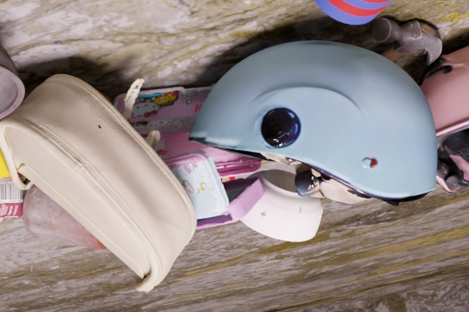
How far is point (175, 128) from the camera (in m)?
0.935
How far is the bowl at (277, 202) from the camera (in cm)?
92.7
